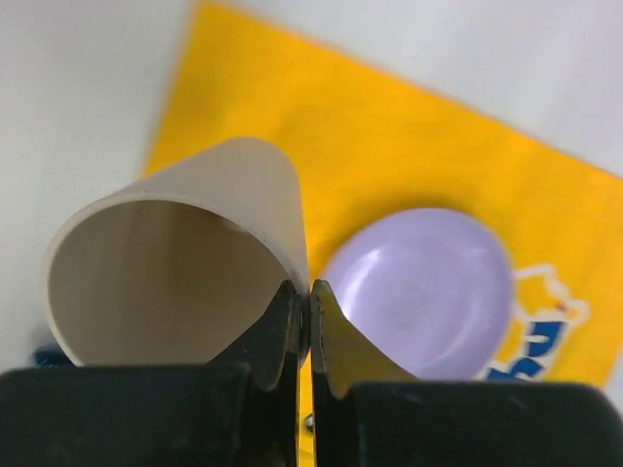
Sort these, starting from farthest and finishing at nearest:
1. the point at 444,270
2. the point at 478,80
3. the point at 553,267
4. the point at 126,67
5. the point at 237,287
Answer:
1. the point at 553,267
2. the point at 444,270
3. the point at 478,80
4. the point at 126,67
5. the point at 237,287

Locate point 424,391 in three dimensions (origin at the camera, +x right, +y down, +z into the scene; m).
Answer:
(0.009, 0.012, 0.033)

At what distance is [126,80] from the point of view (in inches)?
12.46

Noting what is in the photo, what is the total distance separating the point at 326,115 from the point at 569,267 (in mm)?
303

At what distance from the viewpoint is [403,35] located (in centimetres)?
35.5

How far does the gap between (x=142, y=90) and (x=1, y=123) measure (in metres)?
0.103

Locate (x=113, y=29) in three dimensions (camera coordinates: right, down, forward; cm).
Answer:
(-14.3, -14.8, 30.7)

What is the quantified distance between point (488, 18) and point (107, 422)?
0.425 m

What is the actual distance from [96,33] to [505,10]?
333 mm

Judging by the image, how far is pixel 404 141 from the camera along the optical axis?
0.375m

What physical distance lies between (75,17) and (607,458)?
1.214 feet

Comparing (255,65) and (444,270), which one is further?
(444,270)

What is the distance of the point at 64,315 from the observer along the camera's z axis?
0.444ft

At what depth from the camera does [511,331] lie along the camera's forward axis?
0.452 metres

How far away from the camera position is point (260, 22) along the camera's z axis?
32.7 cm

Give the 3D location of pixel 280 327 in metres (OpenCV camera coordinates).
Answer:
(-0.007, 0.022, 0.099)

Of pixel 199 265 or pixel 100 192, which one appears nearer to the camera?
pixel 199 265

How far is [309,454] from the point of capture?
432mm

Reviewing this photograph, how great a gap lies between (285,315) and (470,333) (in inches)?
14.60

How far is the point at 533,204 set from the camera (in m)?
0.419

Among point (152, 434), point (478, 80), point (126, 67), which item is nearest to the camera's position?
point (152, 434)

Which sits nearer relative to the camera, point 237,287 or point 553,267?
point 237,287

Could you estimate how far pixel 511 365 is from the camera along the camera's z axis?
46.2cm
